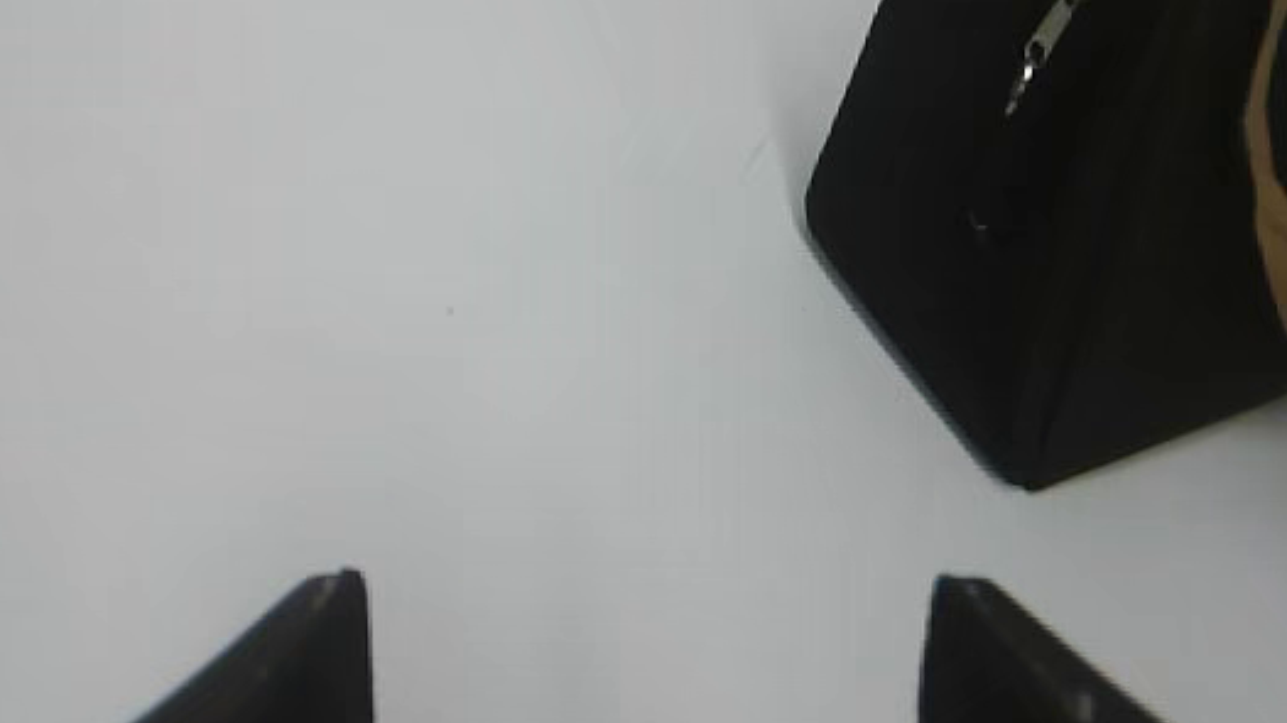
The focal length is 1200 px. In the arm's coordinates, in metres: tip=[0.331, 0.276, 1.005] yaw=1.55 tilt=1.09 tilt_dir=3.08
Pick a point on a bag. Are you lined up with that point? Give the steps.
Bag: pixel (1111, 187)
Spot straight below the gripper: below the picture
Offset right in the picture ≈ 0.140 m
Offset up in the picture ≈ 0.202 m
Picture right, in the arm's axes = (cos(yaw), sin(yaw)) = (cos(1.55), sin(1.55)) = (0.021, 1.000)
Picture up, in the arm's axes = (-sin(yaw), cos(yaw)) = (-1.000, 0.021)
Move = offset right * picture right + offset up * picture up = 0.140 * (0.021, 1.000) + 0.202 * (-1.000, 0.021) = (-0.199, 0.144) m
Goal = tip + move = (0.331, 0.276) + (-0.199, 0.144) = (0.132, 0.420) m
Length of the move = sqrt((-0.199)^2 + 0.144^2) = 0.246 m
Lined up (within 0.02 m)? 0.246 >= 0.02, so no
